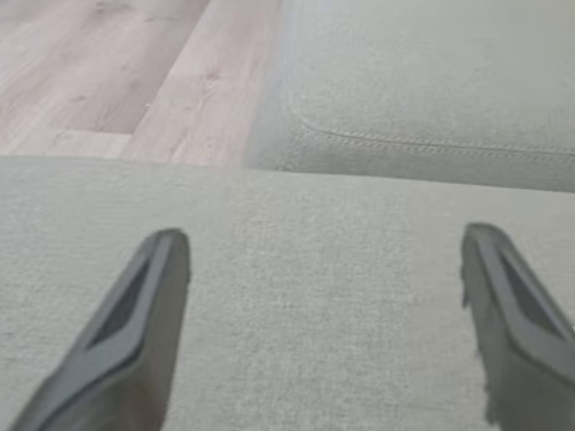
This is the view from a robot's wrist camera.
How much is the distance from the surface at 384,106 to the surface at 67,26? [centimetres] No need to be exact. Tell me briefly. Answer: Measured point to point, the surface at 384,106 and the surface at 67,26 are 143 centimetres apart.
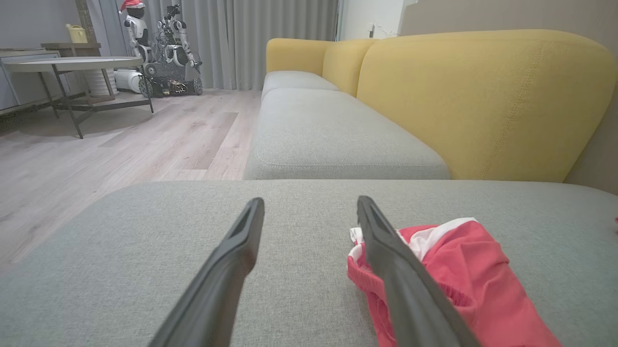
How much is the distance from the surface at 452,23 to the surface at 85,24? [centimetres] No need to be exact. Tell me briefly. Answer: Measured point to point, the surface at 452,23 and the surface at 85,24 are 332 centimetres apart.
